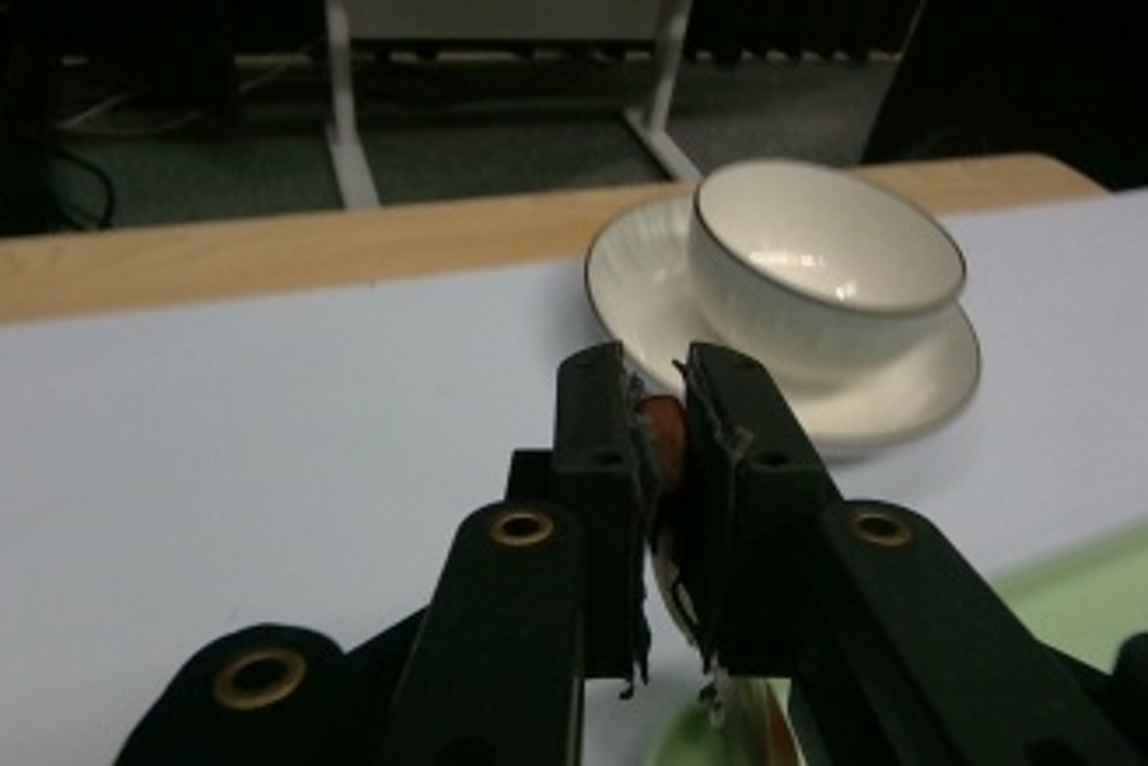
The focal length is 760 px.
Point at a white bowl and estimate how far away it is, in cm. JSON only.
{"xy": [824, 267], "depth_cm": 35.6}
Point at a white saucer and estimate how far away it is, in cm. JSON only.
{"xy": [866, 414], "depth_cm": 32.2}
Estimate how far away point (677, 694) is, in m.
0.234
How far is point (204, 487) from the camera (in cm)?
26.5
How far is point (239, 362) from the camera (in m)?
0.313
